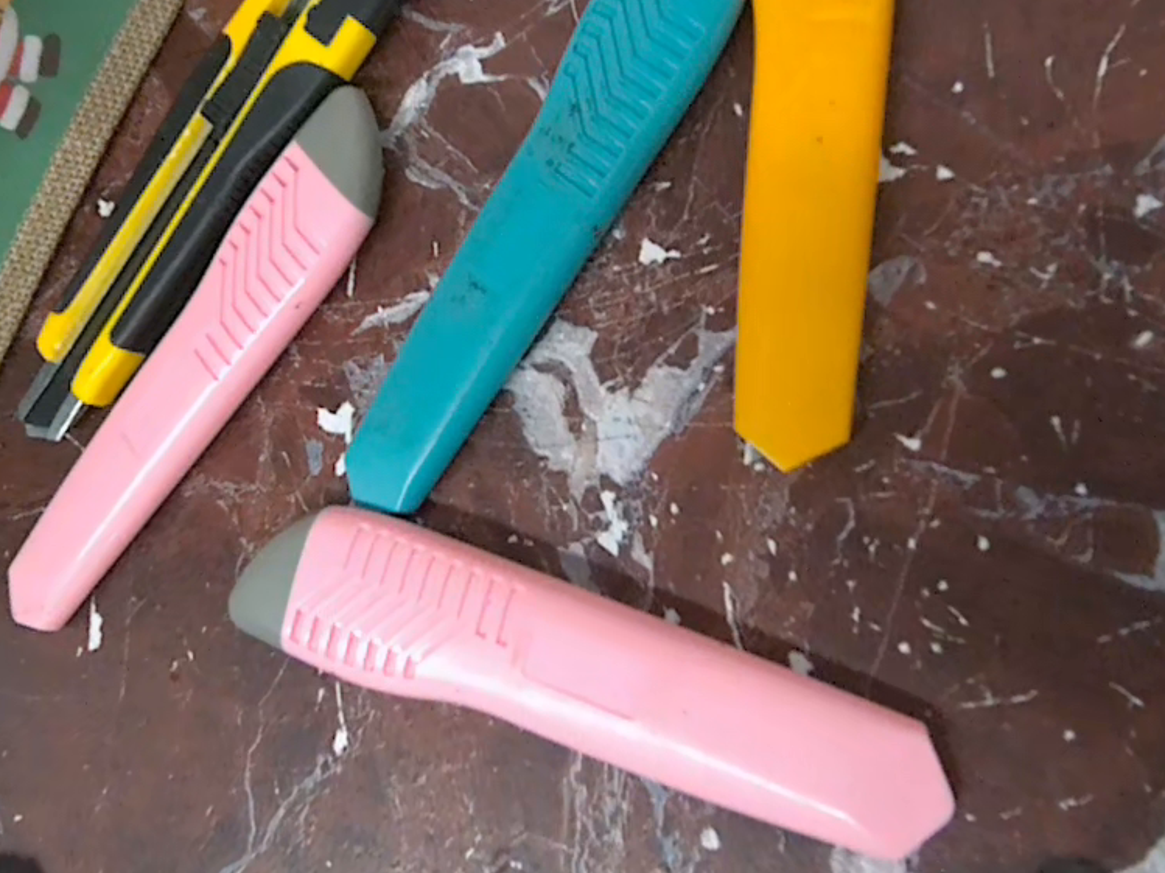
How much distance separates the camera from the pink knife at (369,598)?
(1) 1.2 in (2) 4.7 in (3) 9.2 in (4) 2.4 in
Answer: 3
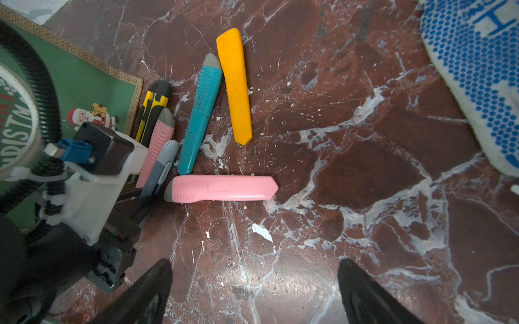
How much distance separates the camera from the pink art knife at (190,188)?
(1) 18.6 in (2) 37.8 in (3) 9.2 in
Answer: 3
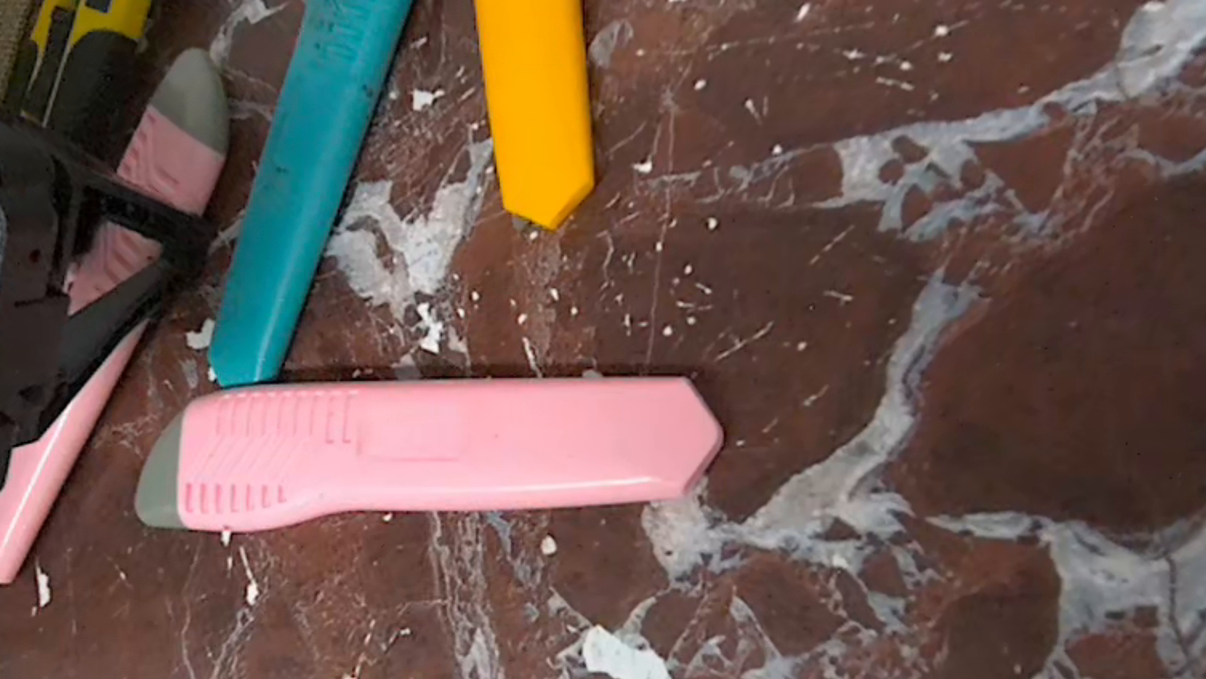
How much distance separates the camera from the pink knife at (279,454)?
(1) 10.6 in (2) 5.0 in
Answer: 1
